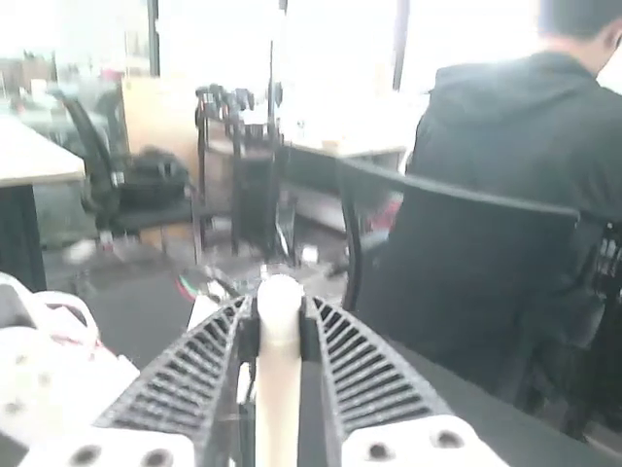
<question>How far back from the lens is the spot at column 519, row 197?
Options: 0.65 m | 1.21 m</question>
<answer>0.65 m</answer>
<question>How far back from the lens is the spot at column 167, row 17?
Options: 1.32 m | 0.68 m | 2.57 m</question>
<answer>2.57 m</answer>
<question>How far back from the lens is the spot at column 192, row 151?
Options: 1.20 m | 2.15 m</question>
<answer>2.15 m</answer>
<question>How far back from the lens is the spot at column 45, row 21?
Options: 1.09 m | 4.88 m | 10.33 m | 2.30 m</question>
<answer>2.30 m</answer>
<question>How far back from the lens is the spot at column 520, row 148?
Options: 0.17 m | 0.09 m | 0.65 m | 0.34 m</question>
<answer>0.65 m</answer>
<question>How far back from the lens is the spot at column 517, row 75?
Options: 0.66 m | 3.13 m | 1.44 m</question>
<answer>0.66 m</answer>
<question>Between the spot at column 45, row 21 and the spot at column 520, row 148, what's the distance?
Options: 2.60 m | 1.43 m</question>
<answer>2.60 m</answer>
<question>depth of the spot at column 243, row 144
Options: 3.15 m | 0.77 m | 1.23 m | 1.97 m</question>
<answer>1.97 m</answer>
